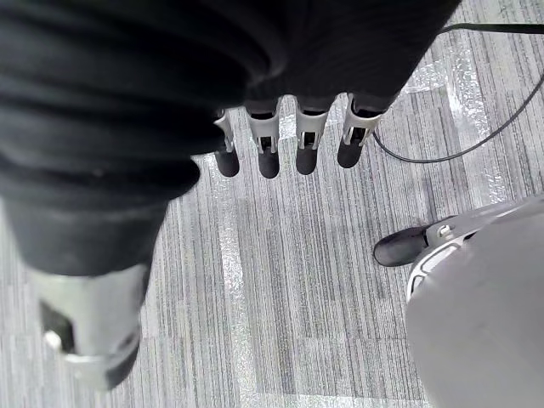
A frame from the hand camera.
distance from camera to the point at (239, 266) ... 0.66 m
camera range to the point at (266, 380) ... 0.63 m
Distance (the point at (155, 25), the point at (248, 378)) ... 0.74 m
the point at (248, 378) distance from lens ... 0.64 m
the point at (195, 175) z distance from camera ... 0.07 m
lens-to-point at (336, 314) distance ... 0.58 m
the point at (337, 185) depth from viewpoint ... 0.59 m
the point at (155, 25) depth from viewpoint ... 0.04 m
